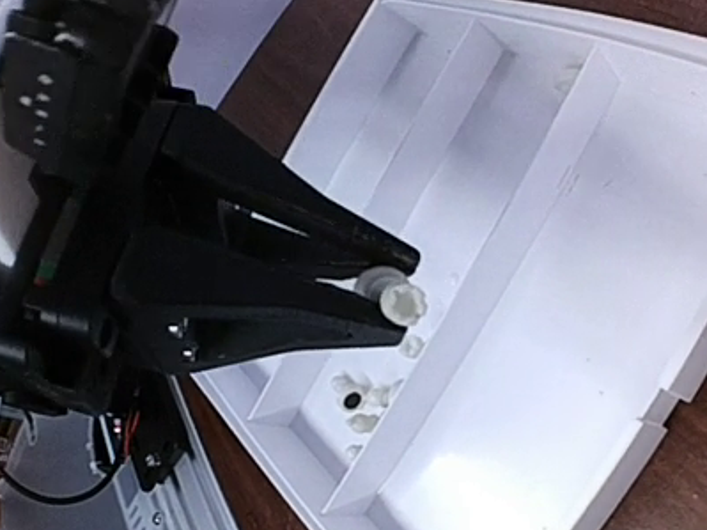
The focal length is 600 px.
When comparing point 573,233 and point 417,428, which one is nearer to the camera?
point 573,233

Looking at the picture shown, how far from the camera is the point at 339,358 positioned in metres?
0.34

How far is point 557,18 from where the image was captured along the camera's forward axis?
26.1 cm

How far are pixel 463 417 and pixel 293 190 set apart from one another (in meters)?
0.16

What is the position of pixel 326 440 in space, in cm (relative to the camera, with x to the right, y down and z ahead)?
(-1.5, 9.9, 33.2)

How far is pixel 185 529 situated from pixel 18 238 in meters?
0.34

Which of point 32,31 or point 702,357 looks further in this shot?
point 702,357

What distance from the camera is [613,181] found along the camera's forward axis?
0.845ft

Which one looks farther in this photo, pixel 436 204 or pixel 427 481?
pixel 436 204

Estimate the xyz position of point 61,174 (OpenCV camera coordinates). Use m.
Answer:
(-0.056, -0.018, 0.105)

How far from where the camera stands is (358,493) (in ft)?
0.94

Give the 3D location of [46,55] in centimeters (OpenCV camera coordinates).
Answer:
(-4.6, -3.2, 7.8)

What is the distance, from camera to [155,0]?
0.266 ft

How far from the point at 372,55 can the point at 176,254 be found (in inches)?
10.64

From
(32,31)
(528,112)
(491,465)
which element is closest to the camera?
(32,31)

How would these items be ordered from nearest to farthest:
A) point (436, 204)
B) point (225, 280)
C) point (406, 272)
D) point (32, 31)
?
1. point (32, 31)
2. point (225, 280)
3. point (406, 272)
4. point (436, 204)

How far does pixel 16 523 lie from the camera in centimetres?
65.8

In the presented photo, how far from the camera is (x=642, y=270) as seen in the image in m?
0.24

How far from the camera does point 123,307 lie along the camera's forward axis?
136 millimetres

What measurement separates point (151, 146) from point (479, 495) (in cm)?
20.6

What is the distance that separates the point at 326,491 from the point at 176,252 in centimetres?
20.4

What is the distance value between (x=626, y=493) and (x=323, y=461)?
0.17 metres

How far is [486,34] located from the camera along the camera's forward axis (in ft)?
1.03
